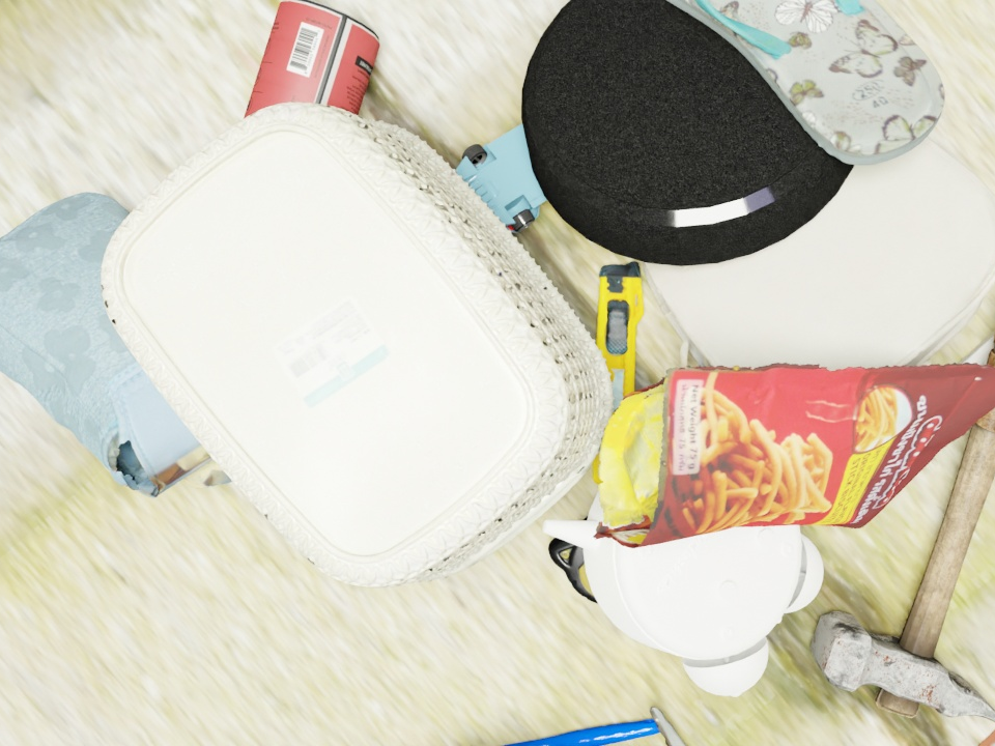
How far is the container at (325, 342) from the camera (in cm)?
47.1
